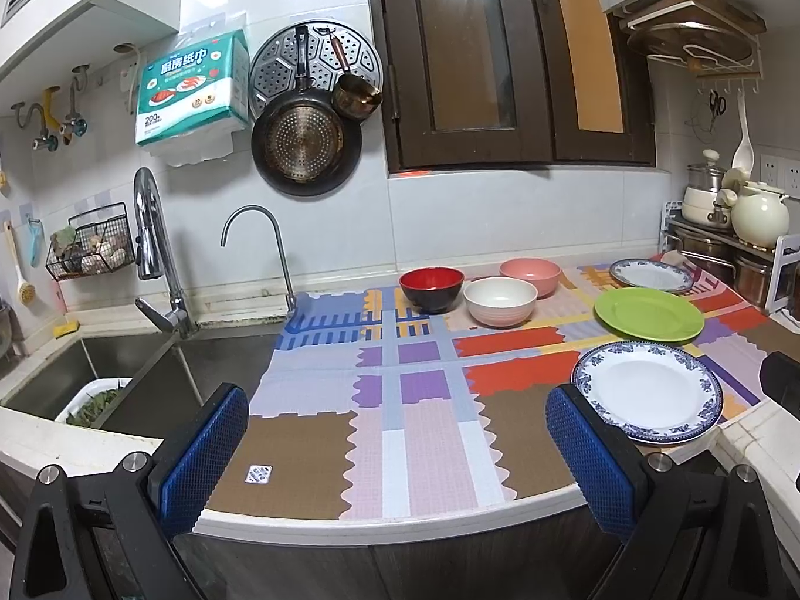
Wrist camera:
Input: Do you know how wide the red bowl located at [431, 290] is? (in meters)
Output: 0.10 m, roughly.
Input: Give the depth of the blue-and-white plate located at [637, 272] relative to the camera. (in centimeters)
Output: The blue-and-white plate located at [637, 272] sits about 72 cm away.
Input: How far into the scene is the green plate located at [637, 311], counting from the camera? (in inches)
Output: I'd say 21 in.
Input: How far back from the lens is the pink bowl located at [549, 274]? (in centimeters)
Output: 68 cm or so.
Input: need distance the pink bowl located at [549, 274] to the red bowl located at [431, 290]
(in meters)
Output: Just about 0.27 m.
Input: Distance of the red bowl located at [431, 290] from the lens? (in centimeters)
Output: Approximately 60 cm.
